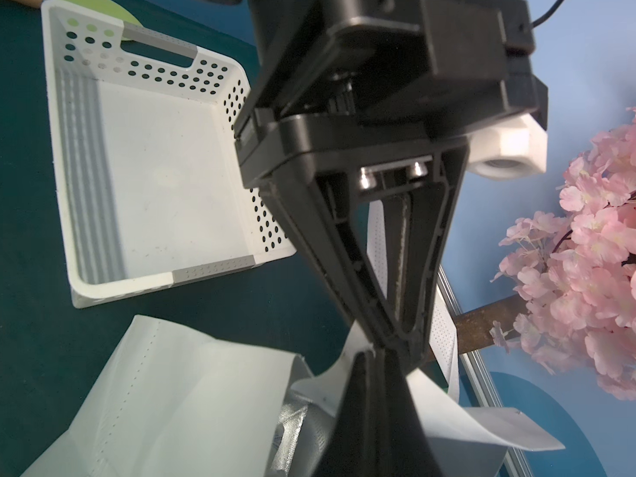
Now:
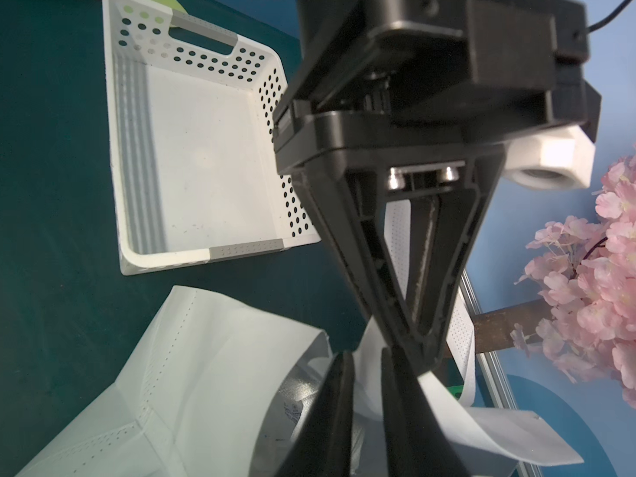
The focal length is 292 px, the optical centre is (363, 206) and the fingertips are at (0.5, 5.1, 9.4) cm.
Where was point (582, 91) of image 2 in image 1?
[531, 80]
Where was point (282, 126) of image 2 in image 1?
[245, 137]
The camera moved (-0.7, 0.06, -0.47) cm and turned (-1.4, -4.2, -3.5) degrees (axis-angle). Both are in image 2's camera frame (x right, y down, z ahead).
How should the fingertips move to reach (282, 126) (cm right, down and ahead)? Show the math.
Same point in image 1: (245, 137)
Lens distortion: small
With the camera's turn undone = (245, 137) rotated by (1.4, 4.2, 3.5) degrees = (273, 125)
Disparity in x = 273 - 282 = -9 px, too small to triangulate
Depth ~ 11.3 cm
Right of the camera ~ -3.1 cm
Down from the camera ~ -2.9 cm
Offset = (right, down, depth) - fingertips = (-3.1, -2.9, 11.3) - (0.5, 5.1, 9.4) = (-3.6, -8.0, 1.9) cm
Between the fingers? no
